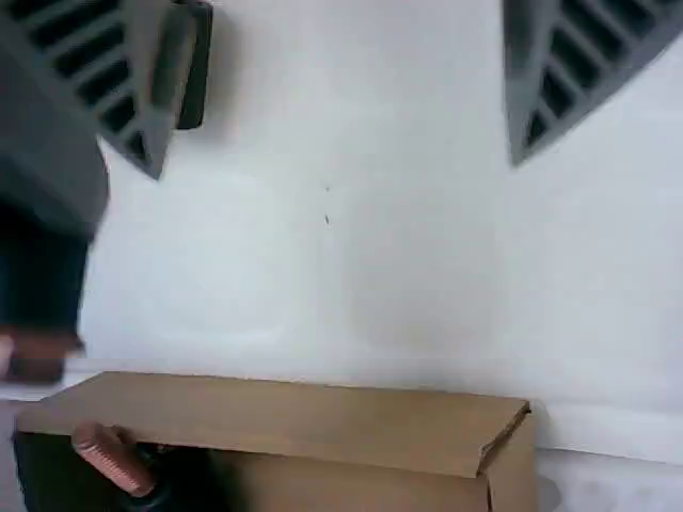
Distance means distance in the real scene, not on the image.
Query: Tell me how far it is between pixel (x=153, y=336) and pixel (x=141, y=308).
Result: 1.4 centimeters
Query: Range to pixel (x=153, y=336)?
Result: 22.0 centimeters
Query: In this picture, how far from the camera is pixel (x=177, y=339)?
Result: 21.9 centimeters
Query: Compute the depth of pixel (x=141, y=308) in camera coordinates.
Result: 22.0 centimeters
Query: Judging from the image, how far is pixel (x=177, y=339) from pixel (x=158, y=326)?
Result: 1.1 centimeters
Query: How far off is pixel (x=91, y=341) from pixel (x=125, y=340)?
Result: 1.5 centimeters
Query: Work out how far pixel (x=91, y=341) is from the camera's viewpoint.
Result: 21.9 centimeters
